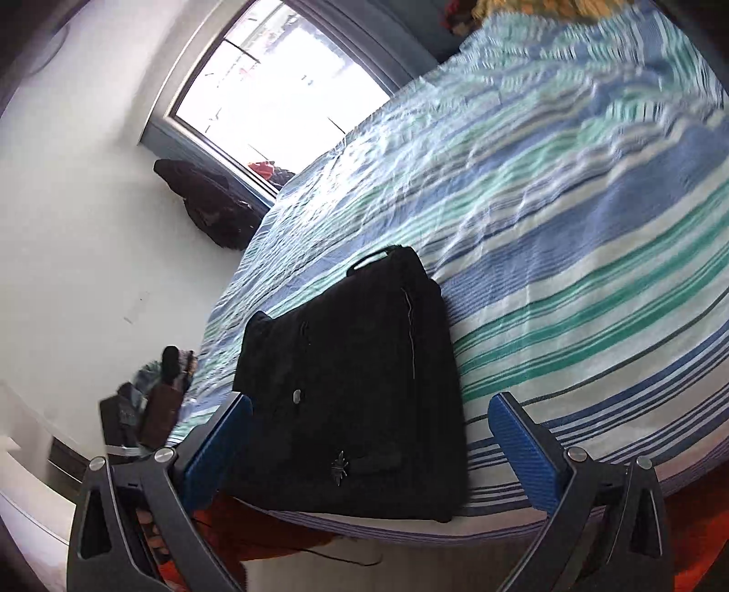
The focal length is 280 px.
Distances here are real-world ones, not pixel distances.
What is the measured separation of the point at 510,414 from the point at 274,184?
3.448m

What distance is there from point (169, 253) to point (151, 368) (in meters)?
1.071

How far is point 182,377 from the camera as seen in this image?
1.505 metres

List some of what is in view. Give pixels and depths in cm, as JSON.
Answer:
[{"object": "folded black pants", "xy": [355, 391], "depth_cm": 19.9}, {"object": "striped bed", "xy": [593, 282], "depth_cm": 13.0}]

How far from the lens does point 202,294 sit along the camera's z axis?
85.01 inches

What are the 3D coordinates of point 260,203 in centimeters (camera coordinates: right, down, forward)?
(-113.7, -115.0, 264.1)

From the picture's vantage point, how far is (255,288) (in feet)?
2.457

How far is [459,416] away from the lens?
155mm

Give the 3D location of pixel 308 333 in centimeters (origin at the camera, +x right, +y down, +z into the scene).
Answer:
(-5.5, 1.9, 25.2)

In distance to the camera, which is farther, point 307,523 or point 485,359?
point 307,523

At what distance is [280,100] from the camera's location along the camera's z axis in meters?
2.190

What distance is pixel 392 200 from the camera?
0.439m

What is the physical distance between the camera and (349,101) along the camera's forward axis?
211.0 centimetres

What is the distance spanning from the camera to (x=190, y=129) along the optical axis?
2.182 metres

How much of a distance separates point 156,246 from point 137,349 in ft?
3.086

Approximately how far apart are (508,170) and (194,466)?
0.366 m

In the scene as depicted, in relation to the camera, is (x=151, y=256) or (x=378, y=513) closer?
(x=378, y=513)

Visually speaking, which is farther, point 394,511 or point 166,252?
point 166,252
